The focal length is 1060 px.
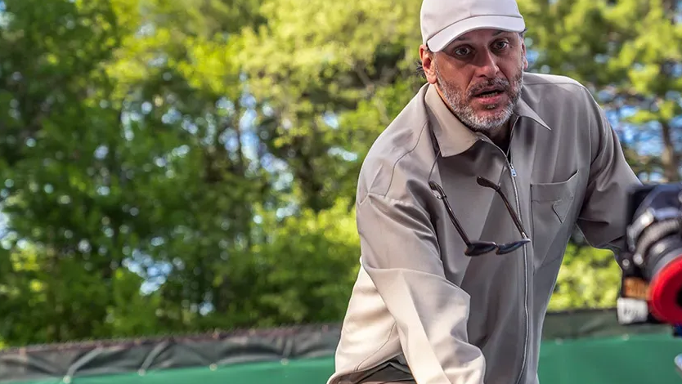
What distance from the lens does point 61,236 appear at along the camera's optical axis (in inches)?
1043

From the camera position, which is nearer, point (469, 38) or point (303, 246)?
point (469, 38)

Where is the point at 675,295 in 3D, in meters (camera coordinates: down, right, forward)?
(0.16, 0.51, 1.63)

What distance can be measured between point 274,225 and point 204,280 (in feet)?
8.43

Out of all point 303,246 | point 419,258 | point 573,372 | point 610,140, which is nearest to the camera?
point 419,258

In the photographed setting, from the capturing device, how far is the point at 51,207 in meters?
26.1

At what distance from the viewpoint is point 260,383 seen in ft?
23.3

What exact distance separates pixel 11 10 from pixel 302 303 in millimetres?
10598

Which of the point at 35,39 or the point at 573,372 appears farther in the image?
the point at 35,39

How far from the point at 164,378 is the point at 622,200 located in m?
4.65

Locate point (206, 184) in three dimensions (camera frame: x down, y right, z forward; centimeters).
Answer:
(-22, -386, 3034)

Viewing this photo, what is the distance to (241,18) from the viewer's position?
3530 cm

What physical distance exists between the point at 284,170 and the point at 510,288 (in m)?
29.5

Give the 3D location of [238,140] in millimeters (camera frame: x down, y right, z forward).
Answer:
(-1577, -3166, 32673)

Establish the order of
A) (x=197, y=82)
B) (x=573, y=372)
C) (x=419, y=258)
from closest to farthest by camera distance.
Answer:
1. (x=419, y=258)
2. (x=573, y=372)
3. (x=197, y=82)

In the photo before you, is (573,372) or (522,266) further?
(573,372)

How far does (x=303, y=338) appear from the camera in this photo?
720cm

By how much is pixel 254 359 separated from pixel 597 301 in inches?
676

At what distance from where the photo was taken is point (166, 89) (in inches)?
1235

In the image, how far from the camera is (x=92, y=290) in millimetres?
25357

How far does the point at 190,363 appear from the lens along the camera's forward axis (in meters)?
7.08

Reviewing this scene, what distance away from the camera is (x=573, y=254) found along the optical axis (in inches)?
986

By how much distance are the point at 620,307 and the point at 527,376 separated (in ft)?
3.82
